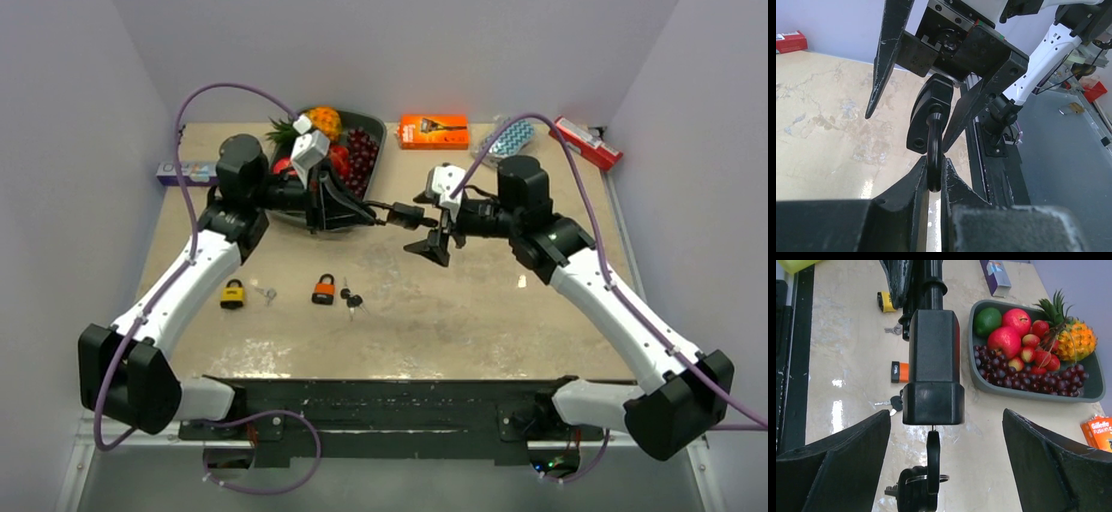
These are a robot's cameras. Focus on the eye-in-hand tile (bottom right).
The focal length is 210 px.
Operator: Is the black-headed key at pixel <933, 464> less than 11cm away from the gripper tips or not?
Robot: Yes
